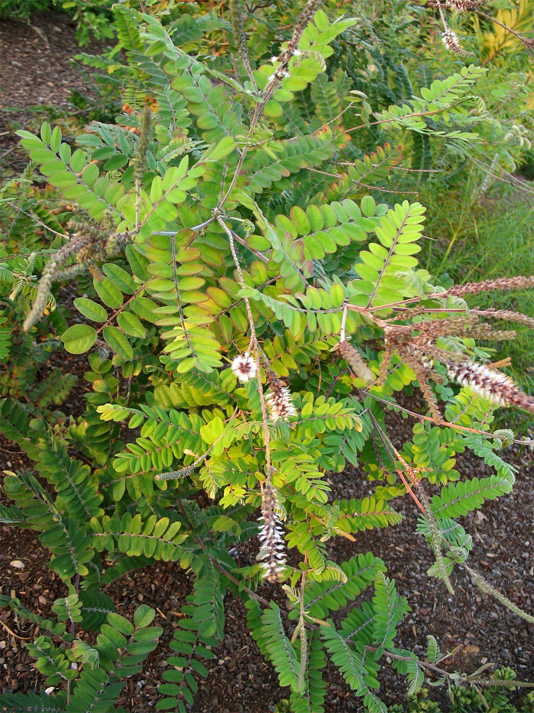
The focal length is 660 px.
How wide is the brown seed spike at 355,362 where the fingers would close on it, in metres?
Around 0.013 metres

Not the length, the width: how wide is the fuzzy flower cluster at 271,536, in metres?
Around 0.023 metres

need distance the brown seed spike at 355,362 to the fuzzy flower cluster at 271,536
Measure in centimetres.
Around 19.4 centimetres

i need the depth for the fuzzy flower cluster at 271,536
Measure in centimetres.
Around 63.5 centimetres

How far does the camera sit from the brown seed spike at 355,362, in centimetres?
Around 56.8 centimetres

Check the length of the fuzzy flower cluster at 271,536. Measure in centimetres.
Around 9.6 centimetres

